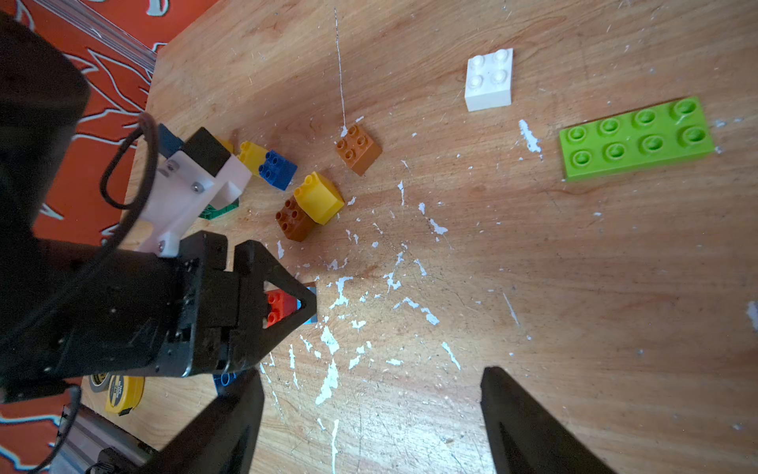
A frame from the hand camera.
Operator: In this picture, the lime brick at (656, 135) is left of the gripper or right?
Robot: right
Operator: How far should the end effector advance along its axis to be level with the lime brick at (656, 135)?
Robot: about 9.5 centimeters
